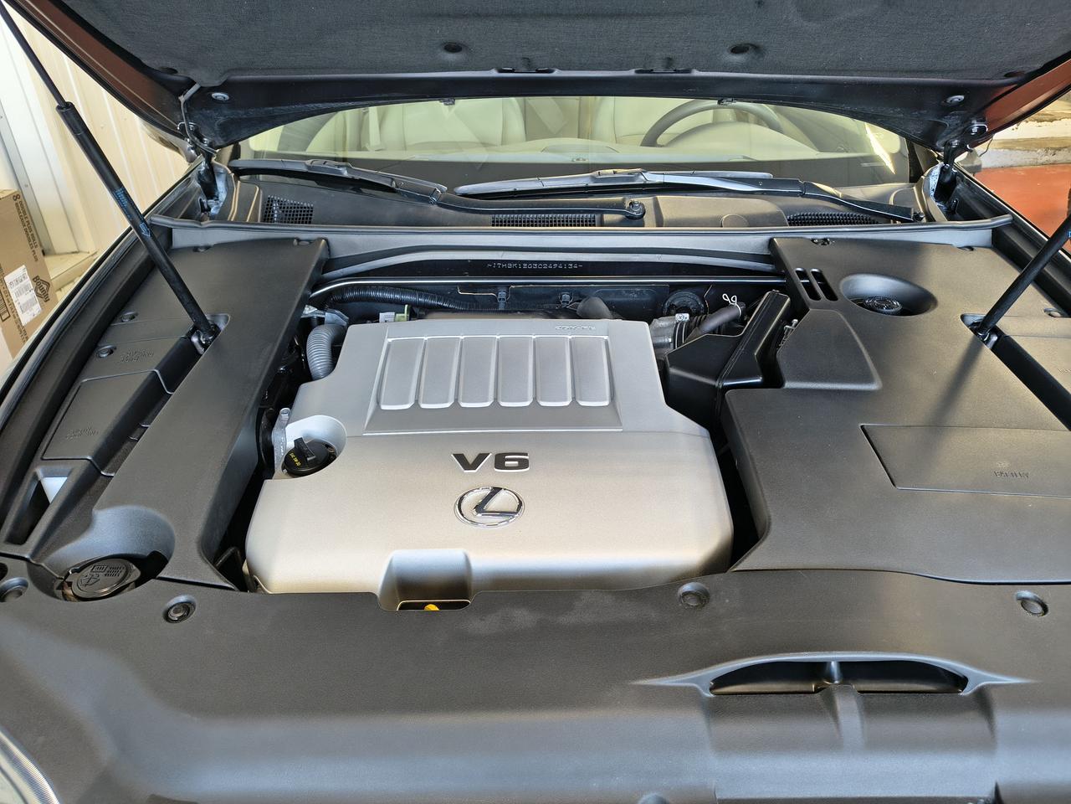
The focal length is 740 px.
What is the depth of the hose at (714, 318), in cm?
110.5
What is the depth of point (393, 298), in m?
1.122
